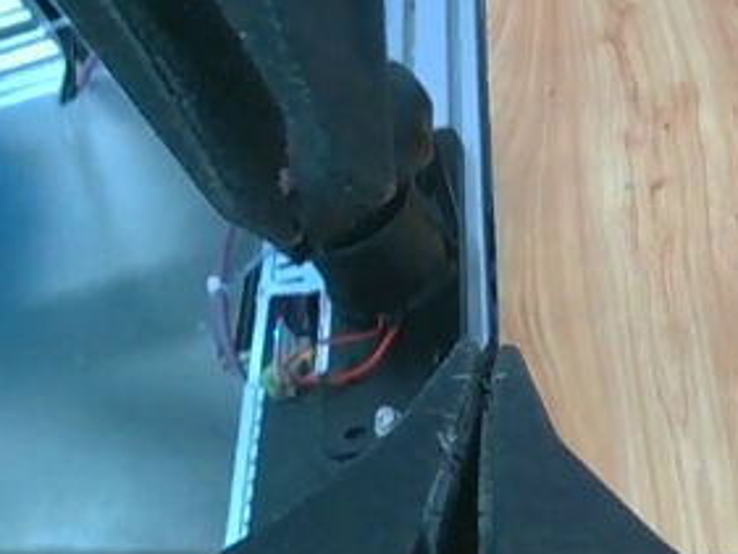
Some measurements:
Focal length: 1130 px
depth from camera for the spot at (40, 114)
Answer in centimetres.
It's about 82.5 centimetres away.
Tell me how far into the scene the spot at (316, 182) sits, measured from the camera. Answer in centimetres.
It's roughly 12.0 centimetres from the lens.
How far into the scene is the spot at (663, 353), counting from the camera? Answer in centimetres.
I'd say 50.1 centimetres.
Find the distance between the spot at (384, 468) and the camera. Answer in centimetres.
That's 10.1 centimetres.
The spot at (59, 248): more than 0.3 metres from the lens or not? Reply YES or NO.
YES.
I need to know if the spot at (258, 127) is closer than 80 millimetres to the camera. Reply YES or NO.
NO.
